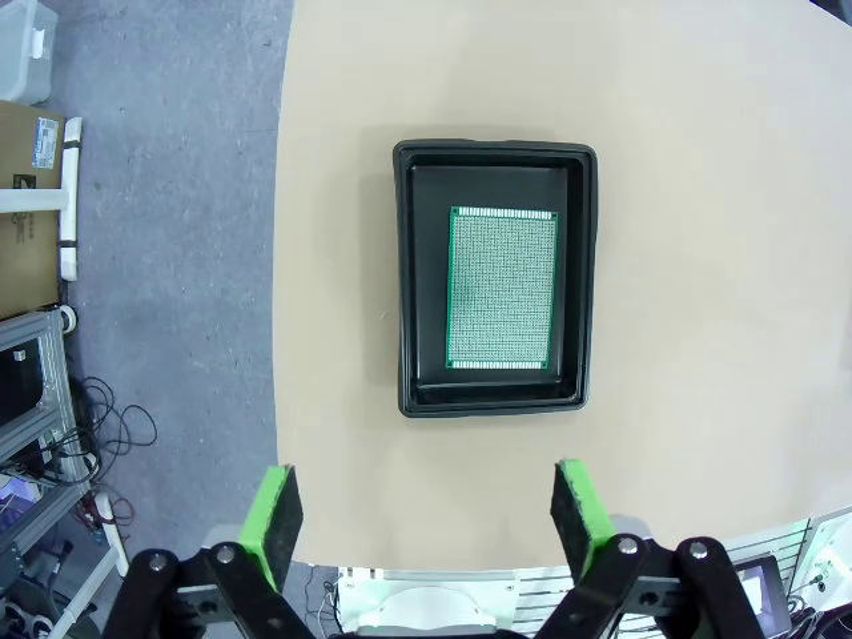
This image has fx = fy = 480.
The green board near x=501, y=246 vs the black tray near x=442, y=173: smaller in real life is the green board.
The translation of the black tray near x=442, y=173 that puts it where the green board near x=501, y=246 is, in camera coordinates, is 4.3 centimeters right, 5.0 centimeters down and 1.4 centimeters forward.
